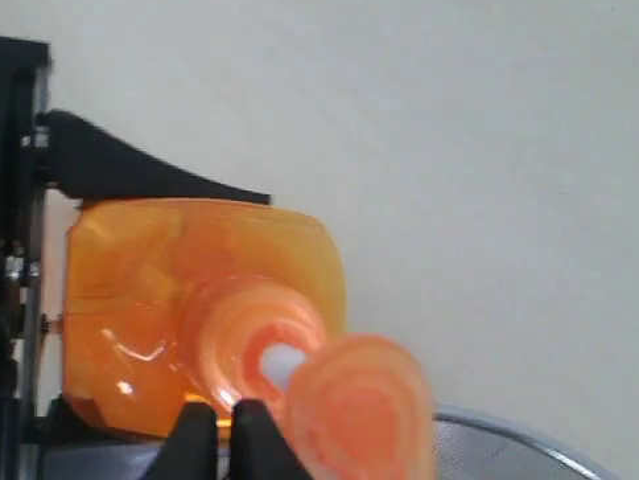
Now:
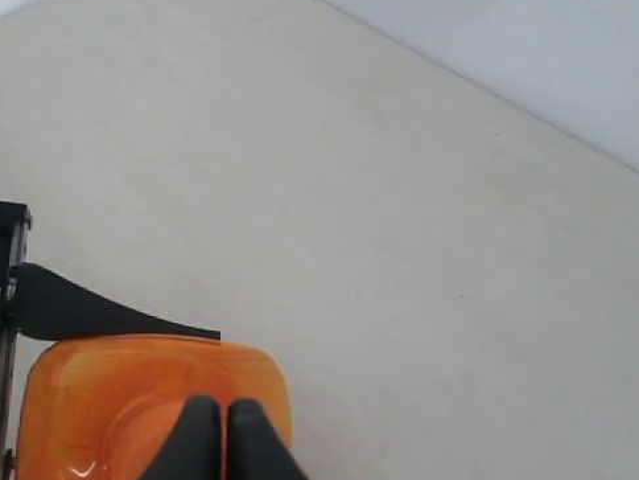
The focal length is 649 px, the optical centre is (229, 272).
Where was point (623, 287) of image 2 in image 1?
out of view
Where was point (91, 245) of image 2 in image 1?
[140, 124]
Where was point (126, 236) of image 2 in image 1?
[177, 115]
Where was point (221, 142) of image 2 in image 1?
[286, 13]
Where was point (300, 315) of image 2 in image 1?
[366, 208]
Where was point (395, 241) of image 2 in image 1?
[480, 130]
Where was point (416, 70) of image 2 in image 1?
out of view
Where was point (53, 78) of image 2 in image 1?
out of view
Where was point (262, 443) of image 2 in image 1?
on the gripper
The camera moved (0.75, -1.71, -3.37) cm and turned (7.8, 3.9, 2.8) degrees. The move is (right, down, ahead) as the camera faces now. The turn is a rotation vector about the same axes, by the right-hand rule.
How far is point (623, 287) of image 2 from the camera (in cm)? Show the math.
Match in image 1: out of view, so can't triangulate
Depth by eye ≈ 42.2 cm
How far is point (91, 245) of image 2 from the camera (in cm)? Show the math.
Match in image 1: (140, 124)
Lens distortion: small
Without the rotation = (140, 124) rotated by (-7.8, -3.9, -2.8) degrees = (92, 219)
Disparity in y = 219 - 245 = -26 px
Pixels from centre = 219 - 272 = -53 px
Depth = (focal length · move down - pixels from centre · move ahead) / disparity = (649 · (-1.71) - (-53) · (-3.37)) / (-26) = (-1109.79 - 178.61) / (-26) = -1288.4 / (-26) = 49.6 cm
